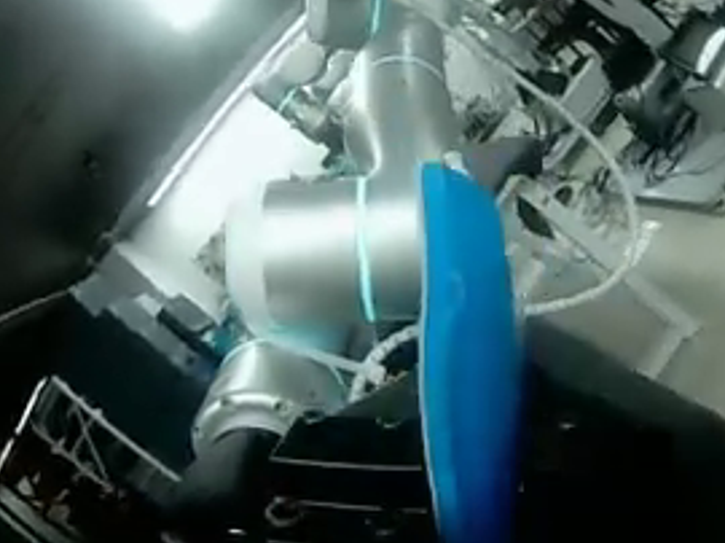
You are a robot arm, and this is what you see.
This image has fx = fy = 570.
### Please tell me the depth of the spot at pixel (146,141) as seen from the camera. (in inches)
203.2

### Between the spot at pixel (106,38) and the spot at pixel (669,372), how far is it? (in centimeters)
387.5

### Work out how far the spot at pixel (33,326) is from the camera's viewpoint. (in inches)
191.1

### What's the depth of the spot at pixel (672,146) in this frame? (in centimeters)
183.7

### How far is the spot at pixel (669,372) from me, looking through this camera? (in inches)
52.3

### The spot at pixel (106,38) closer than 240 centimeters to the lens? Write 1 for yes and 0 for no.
0

